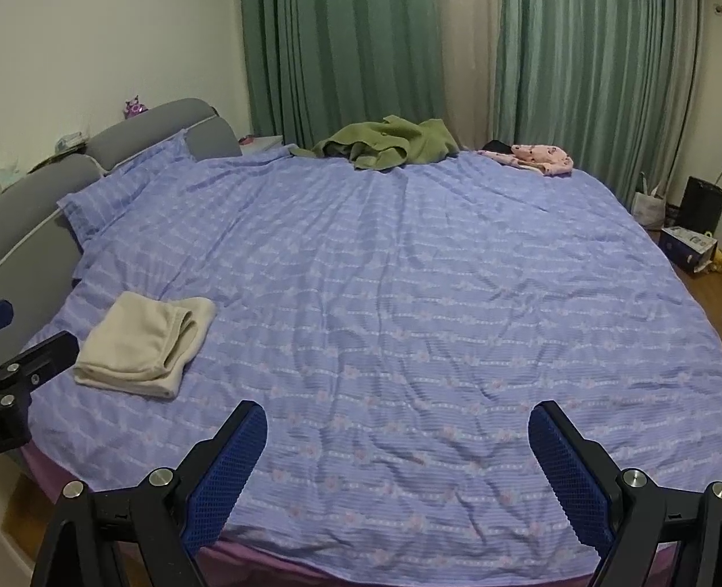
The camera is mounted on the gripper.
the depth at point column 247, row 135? Looks like 236.5 centimetres.
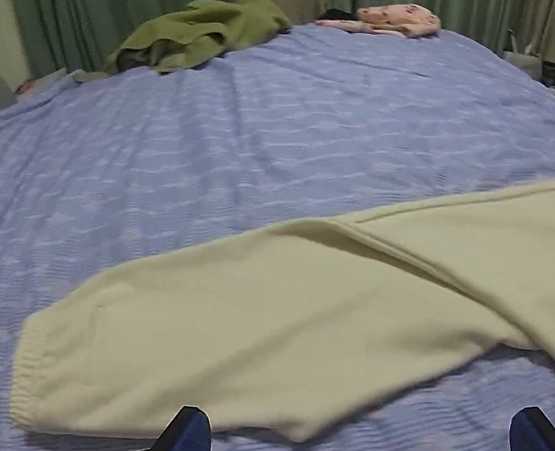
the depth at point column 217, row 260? Looks like 46.2 centimetres.
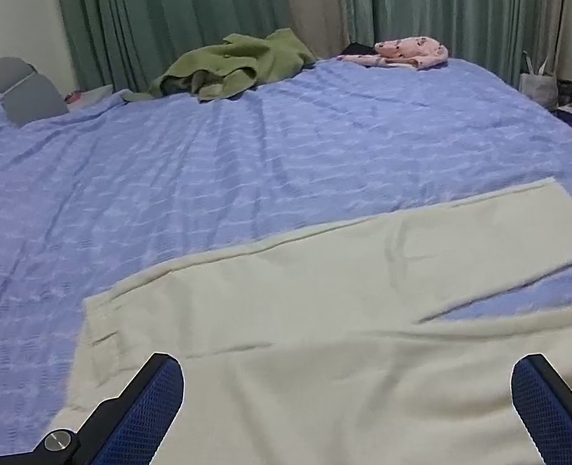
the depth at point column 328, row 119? Looks like 100.5 centimetres.
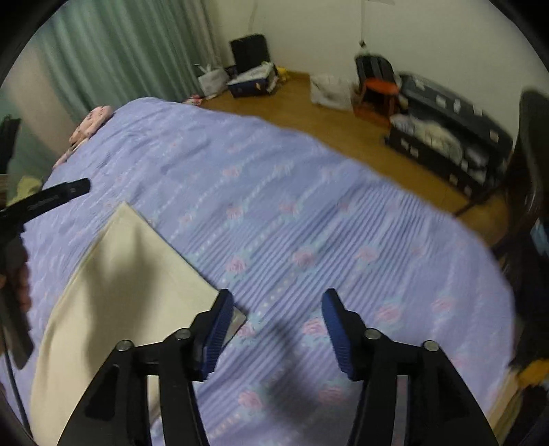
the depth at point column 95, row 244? Looks like 24.4 centimetres.
